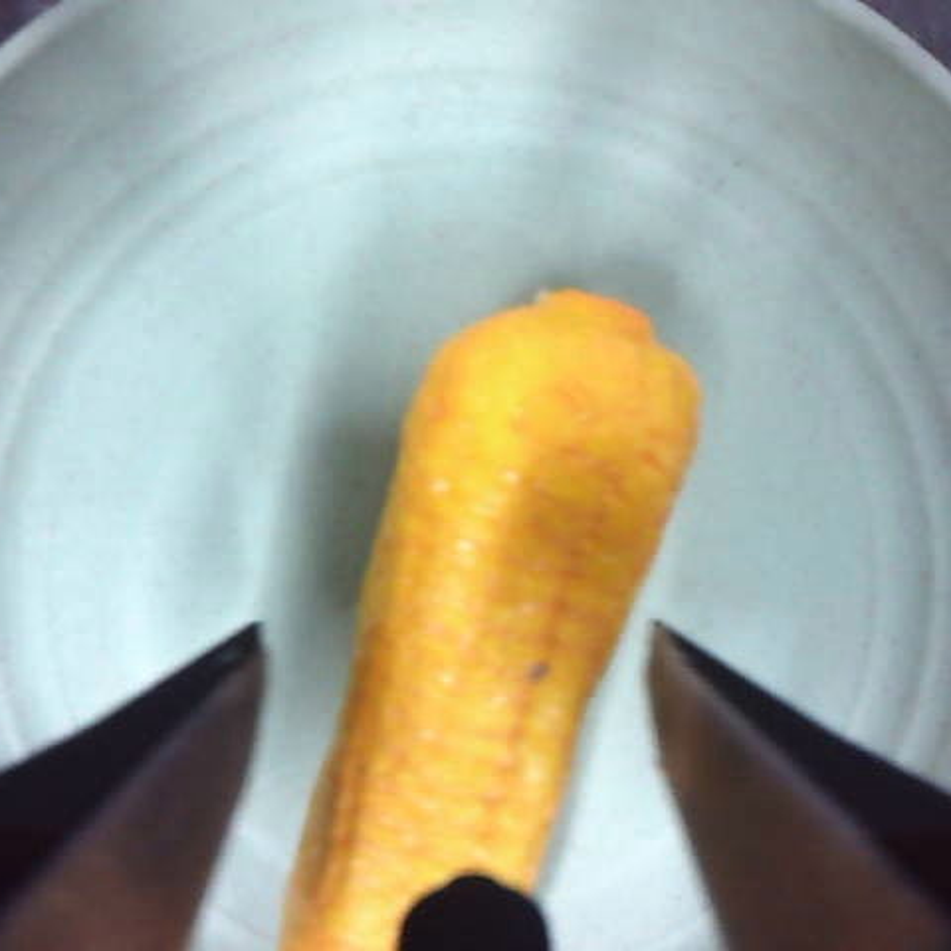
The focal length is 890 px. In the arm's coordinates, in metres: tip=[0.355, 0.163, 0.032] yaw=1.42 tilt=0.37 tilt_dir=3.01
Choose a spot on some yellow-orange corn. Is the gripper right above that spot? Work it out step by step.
Yellow-orange corn: pixel (551, 424)
Spot straight below the gripper: (458, 645)
Gap right in the picture ≈ 0.011 m
Gap up in the picture ≈ 0.032 m
Picture right, in the arm's axes = (cos(yaw), sin(yaw)) = (cos(1.42), sin(1.42)) = (0.150, 0.989)
Picture up, in the arm's axes = (-sin(yaw), cos(yaw)) = (-0.989, 0.150)
Move = gap right × picture right + gap up × picture up = 0.011 × (0.150, 0.989) + 0.032 × (-0.989, 0.150) = (-0.030, 0.016) m
New position = tip + move = (0.355, 0.163) + (-0.030, 0.016) = (0.325, 0.179) m
Distance to move = √((-0.030)² + 0.016²) = 0.034 m
Lined up (within 0.02 m)? 0.034 ≥ 0.02, so no
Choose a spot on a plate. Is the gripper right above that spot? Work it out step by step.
Plate: pixel (137, 306)
Spot straight below the gripper: (458, 645)
Gap right in the picture ≈ -0.053 m
Gap up in the picture ≈ 0.053 m
Picture right, in the arm's axes = (cos(yaw), sin(yaw)) = (cos(1.42), sin(1.42)) = (0.150, 0.989)
Picture up, in the arm's axes = (-sin(yaw), cos(yaw)) = (-0.989, 0.150)
Move = gap right × picture right + gap up × picture up = -0.053 × (0.150, 0.989) + 0.053 × (-0.989, 0.150) = (-0.060, -0.044) m
New position = tip + move = (0.355, 0.163) + (-0.060, -0.044) = (0.295, 0.119) m
Distance to move = √((-0.060)² + (-0.044)²) = 0.074 m
Lined up (within 0.02 m)? 0.074 ≥ 0.02, so no
